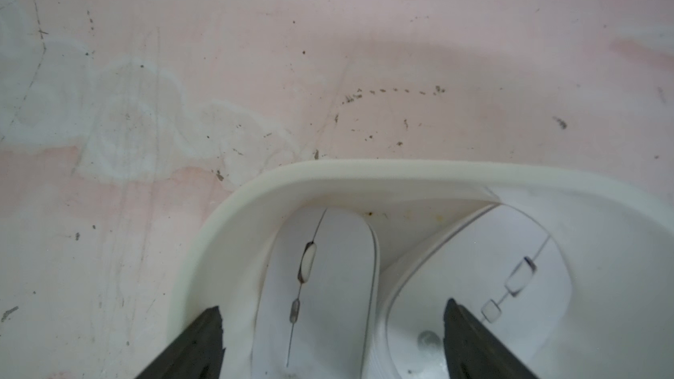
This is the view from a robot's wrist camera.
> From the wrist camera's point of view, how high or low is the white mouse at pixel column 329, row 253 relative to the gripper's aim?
Move 9 millimetres up.
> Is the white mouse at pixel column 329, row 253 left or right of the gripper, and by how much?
For the white mouse at pixel column 329, row 253: 2 millimetres to the left.
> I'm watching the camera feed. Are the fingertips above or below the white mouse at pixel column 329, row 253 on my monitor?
The fingertips appear below the white mouse at pixel column 329, row 253 in the photo.
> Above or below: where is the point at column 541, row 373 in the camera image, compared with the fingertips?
The point at column 541, row 373 appears below the fingertips in the camera image.
